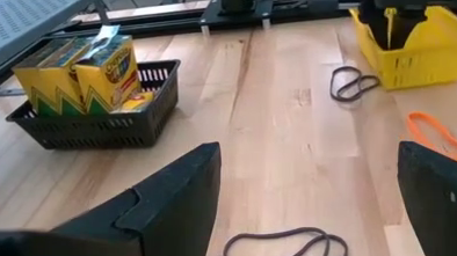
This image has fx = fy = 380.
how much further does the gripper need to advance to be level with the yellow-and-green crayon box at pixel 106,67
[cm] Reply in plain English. About 25.3 cm, forward only.
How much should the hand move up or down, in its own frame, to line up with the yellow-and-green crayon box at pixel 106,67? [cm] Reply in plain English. The gripper should go 4.2 cm down.
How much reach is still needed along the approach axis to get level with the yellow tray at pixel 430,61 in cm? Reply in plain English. About 29.5 cm, forward only.
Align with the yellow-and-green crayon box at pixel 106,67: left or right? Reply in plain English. Easy: left.
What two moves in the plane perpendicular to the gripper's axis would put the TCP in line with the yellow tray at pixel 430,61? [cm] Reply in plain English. Go 15.3 cm right and 4.7 cm down.
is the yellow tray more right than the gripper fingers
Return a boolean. true
